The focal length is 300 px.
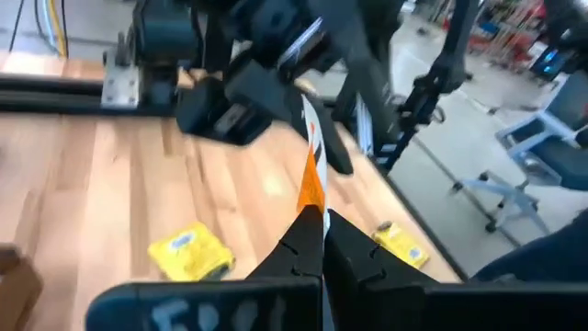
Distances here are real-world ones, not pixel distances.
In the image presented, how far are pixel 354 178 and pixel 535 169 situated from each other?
183.9cm

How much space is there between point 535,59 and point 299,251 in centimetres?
652.3

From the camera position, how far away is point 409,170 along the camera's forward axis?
2178mm

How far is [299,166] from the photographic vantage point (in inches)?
19.75

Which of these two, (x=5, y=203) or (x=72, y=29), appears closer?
(x=5, y=203)

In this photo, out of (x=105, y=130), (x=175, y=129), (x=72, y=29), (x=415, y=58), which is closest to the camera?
(x=105, y=130)

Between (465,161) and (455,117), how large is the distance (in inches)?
36.10

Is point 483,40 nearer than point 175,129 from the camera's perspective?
No

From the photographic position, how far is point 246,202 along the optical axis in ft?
1.346

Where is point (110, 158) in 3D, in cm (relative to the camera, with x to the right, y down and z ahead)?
(-25.1, -1.3, 39.9)

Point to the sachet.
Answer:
(312, 197)

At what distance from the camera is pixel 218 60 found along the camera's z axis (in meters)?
0.837

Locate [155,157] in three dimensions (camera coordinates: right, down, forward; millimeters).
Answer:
(-202, -15, 424)

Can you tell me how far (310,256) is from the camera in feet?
0.226

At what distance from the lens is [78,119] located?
0.435 metres

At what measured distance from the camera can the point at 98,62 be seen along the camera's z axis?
54.9 centimetres

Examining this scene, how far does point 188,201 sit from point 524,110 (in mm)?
5148

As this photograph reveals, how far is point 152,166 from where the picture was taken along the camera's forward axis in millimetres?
409
